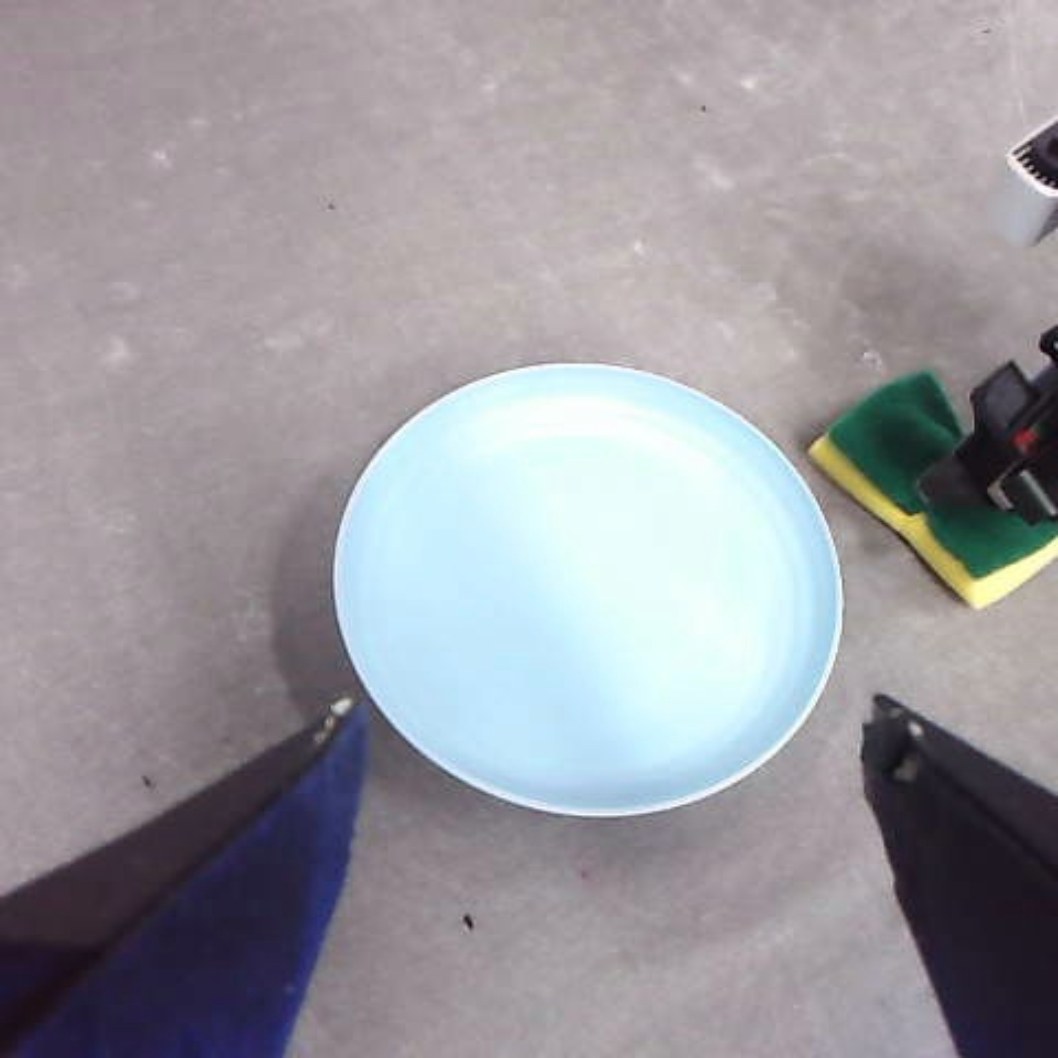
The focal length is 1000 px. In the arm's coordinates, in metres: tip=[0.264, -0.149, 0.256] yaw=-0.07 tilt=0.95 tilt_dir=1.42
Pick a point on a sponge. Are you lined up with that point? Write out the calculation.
Sponge: pixel (880, 446)
Going straight down, the gripper lands at: (531, 1020)
Offset right in the picture: about 0.143 m
Offset up in the picture: about 0.229 m
Picture right, in the arm's axes = (cos(yaw), sin(yaw)) = (cos(-0.07), sin(-0.07)) = (0.998, -0.070)
Picture up, in the arm's axes = (-sin(yaw), cos(yaw)) = (0.070, 0.998)
Move = offset right * picture right + offset up * picture up = 0.143 * (0.998, -0.070) + 0.229 * (0.070, 0.998) = (0.159, 0.219) m
New position = tip + move = (0.264, -0.149) + (0.159, 0.219) = (0.423, 0.070) m
Length of the move = sqrt(0.159^2 + 0.219^2) = 0.271 m
Lined up (within 0.02 m)? 0.271 >= 0.02, so no
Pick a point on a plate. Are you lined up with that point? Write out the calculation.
Plate: pixel (587, 571)
Going straight down, the gripper lands at: (531, 1020)
Offset right in the picture: about 0.015 m
Offset up in the picture: about 0.169 m
Picture right, in the arm's axes = (cos(yaw), sin(yaw)) = (cos(-0.07), sin(-0.07)) = (0.998, -0.070)
Picture up, in the arm's axes = (-sin(yaw), cos(yaw)) = (0.070, 0.998)
Move = offset right * picture right + offset up * picture up = 0.015 * (0.998, -0.070) + 0.169 * (0.070, 0.998) = (0.027, 0.168) m
New position = tip + move = (0.264, -0.149) + (0.027, 0.168) = (0.291, 0.019) m
Length of the move = sqrt(0.027^2 + 0.168^2) = 0.170 m
Lined up (within 0.02 m)? 0.170 >= 0.02, so no
